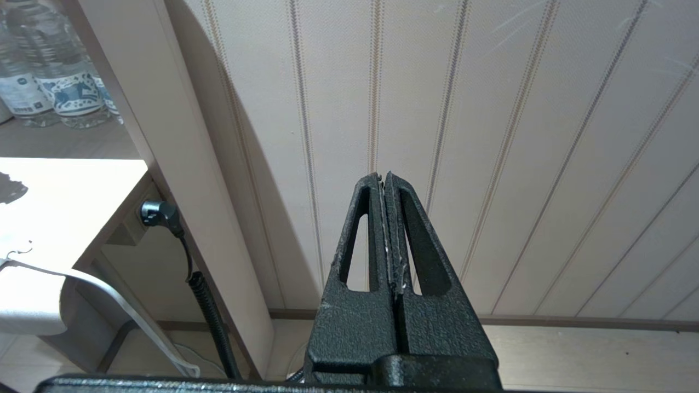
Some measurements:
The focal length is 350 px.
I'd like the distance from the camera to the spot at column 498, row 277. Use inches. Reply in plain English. Somewhere near 32.6 inches.
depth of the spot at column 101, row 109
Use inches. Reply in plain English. About 20.0 inches.
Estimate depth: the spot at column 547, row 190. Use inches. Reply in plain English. Approximately 25.3 inches.
